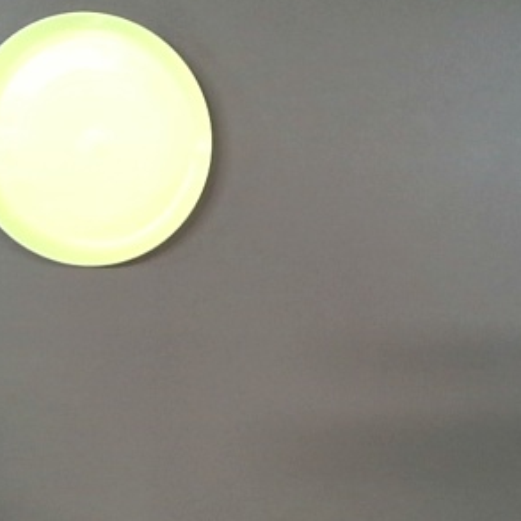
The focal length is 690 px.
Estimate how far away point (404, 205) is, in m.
0.533
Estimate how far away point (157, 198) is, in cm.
52.2
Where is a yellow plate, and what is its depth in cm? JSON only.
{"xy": [88, 132], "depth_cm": 51.7}
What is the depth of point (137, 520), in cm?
57.4
